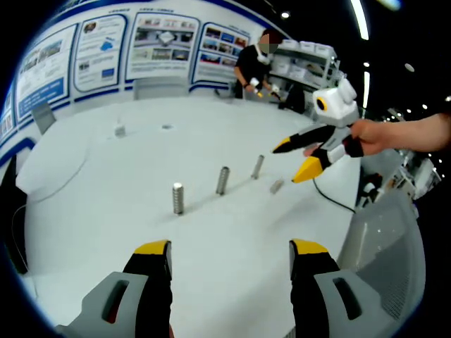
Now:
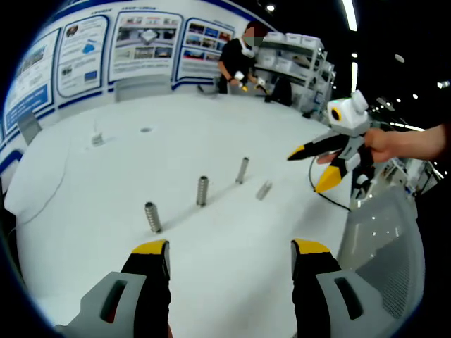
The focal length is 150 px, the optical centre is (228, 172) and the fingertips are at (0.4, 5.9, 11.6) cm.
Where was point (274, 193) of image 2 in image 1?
[285, 190]
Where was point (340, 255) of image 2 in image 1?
[341, 255]
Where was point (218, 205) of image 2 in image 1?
[235, 196]
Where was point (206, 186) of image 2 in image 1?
[227, 176]
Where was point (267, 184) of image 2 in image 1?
[280, 181]
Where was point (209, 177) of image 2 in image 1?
[230, 168]
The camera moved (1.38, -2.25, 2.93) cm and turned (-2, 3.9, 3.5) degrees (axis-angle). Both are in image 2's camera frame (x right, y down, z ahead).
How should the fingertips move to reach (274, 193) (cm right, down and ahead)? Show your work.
Match in image 1: (285, 190)
Lens distortion: small
With the camera's turn undone = (285, 190) rotated by (2, -3.9, -3.5) degrees = (274, 181)
Shift in y = 181 - 193 = -12 px
Pixels from centre = 181 - 172 = 9 px
Depth = (focal length * move down - pixels from centre * move ahead) / shift = (150 * (-2.25) - 9 * 2.93) / (-12) = (-337.5 - 26.37) / (-12) = -363.87 / (-12) = 30.3 cm
Right of the camera: about 9.7 cm
Down from the camera: about 4.5 cm
Offset = (right, down, depth) - fingertips = (9.7, 4.5, 30.3) - (0.4, 5.9, 11.6) = (9.3, -1.4, 18.7) cm
Between the fingers? no
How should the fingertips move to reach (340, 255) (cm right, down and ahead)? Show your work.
Match in image 1: (341, 255)
Lens distortion: too large to triangulate
Depth: about 19.9 cm
Right of the camera: about 22.1 cm
Down from the camera: about 16.5 cm
Offset = (right, down, depth) - fingertips = (22.1, 16.5, 19.9) - (0.4, 5.9, 11.6) = (21.7, 10.6, 8.3) cm
Between the fingers? no
